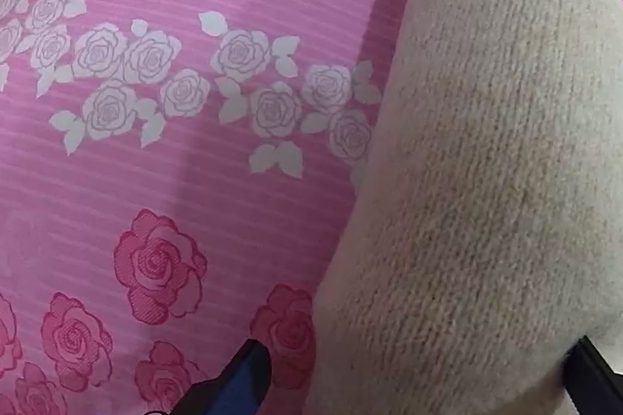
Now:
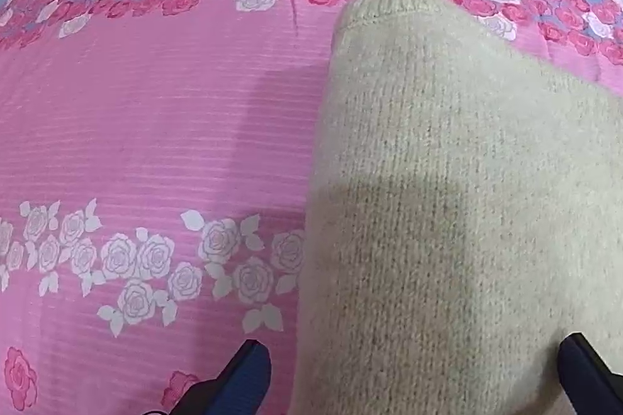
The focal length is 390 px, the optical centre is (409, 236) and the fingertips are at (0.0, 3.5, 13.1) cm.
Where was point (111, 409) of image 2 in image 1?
[42, 257]
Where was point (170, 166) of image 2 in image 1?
out of view
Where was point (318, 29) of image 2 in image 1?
out of view
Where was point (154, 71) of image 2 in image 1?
out of view
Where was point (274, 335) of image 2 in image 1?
[287, 182]
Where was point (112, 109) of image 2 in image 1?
out of view
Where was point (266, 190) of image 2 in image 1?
[310, 14]
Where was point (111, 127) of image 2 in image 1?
out of view
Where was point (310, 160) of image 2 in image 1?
[371, 2]
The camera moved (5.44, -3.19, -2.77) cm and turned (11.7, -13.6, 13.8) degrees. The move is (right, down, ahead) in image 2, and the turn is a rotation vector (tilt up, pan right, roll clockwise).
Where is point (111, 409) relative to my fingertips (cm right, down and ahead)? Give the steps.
In image 1: (42, 257)
Lens distortion: too large to triangulate
Depth ≈ 14.2 cm
Right of the camera ≈ -15.4 cm
Down from the camera ≈ 8.9 cm
From the fingertips = (right, down, depth) − fingertips = (-15.4, 8.9, 14.2) − (0.0, 3.5, 13.1) = (-15.4, 5.4, 1.1) cm
Between the fingers? no
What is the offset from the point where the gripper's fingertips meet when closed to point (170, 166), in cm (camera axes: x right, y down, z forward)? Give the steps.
In image 1: out of view, so can't triangulate
Depth ≈ 19.6 cm
Right of the camera ≈ -14.1 cm
Down from the camera ≈ -4.1 cm
From the fingertips = (right, down, depth) − fingertips = (-14.1, -4.1, 19.6) − (0.0, 3.5, 13.1) = (-14.1, -7.6, 6.5) cm
Between the fingers? no
